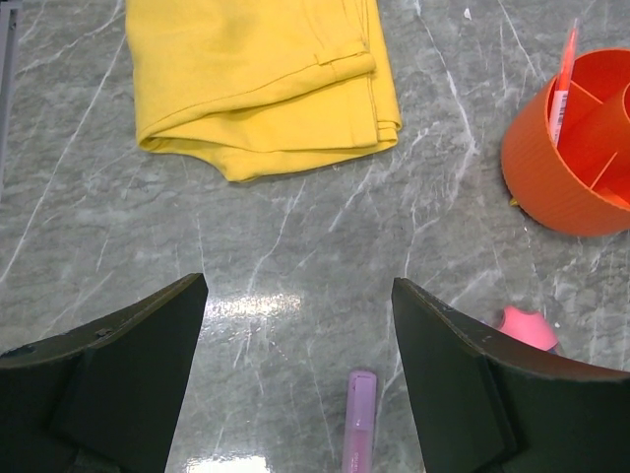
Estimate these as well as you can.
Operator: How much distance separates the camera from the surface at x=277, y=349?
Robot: about 34 cm
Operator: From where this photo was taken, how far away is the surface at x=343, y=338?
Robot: about 35 cm
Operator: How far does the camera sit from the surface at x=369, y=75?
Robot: about 40 cm
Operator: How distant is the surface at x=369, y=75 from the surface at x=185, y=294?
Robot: about 34 cm
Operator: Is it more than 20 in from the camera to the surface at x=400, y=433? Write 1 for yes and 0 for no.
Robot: 0
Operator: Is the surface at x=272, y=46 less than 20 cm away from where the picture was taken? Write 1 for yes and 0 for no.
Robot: 0
